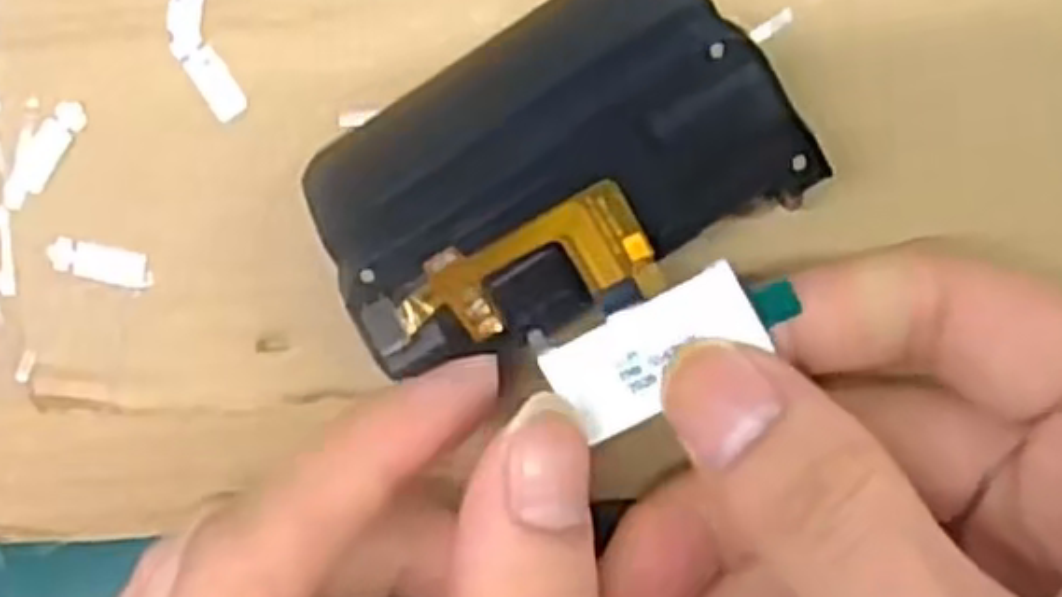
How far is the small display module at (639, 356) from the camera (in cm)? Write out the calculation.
Edge pixels: (566, 401), (790, 282)
Real size ≈ 3.8 cm
Size in the image = √((790 - 566)² + (401 - 282)²) = 254 px
Focal length ≈ 1210 px
Depth = focal length × real size / size in the image = 1210 × 3.8 / 254 = 18.1 cm
